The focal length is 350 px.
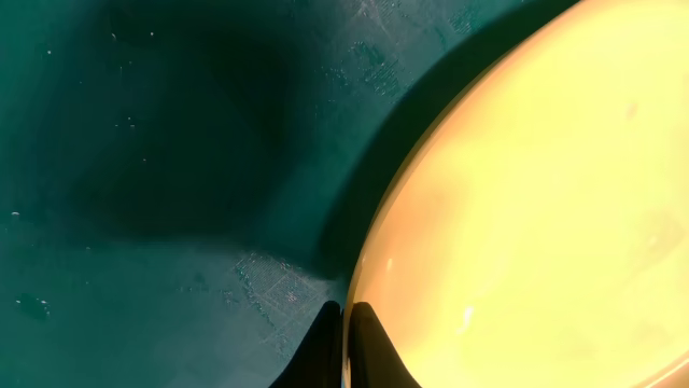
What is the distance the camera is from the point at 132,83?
3.07 inches

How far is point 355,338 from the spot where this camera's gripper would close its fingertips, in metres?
0.022

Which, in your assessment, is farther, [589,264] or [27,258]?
[589,264]

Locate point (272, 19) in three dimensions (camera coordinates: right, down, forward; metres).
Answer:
(-0.016, -0.039, 0.078)

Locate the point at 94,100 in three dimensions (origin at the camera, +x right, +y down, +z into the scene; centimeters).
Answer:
(-5.7, -2.1, 7.8)

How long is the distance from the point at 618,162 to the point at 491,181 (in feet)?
0.141

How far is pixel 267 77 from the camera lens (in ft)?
0.270

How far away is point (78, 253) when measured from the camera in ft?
0.296

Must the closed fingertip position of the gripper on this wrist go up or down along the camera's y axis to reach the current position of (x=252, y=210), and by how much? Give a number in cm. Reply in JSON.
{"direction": "up", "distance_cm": 3.0}

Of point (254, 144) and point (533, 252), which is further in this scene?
point (533, 252)

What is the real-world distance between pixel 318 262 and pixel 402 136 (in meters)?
0.044

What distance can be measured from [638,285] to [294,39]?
147mm

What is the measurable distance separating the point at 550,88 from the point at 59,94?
0.120 meters

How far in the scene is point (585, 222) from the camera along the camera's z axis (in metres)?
0.113

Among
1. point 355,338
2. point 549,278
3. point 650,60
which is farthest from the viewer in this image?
point 549,278

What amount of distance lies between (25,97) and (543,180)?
13.3 centimetres

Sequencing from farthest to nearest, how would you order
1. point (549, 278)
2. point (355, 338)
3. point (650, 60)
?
point (549, 278)
point (650, 60)
point (355, 338)

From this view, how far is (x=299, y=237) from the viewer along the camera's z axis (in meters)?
0.099

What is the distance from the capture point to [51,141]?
79 millimetres

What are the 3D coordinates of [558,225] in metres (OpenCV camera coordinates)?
(0.068, 0.010, 0.111)

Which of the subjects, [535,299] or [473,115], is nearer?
[473,115]

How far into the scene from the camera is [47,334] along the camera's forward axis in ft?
0.320

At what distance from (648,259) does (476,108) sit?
93mm

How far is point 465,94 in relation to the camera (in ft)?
0.298

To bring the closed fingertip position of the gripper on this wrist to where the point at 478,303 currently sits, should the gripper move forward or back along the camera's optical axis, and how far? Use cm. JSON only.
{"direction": "forward", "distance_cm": 2.0}

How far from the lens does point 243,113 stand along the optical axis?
84 mm

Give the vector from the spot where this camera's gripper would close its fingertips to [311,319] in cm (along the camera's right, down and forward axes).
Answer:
(-1.0, 0.6, 1.6)
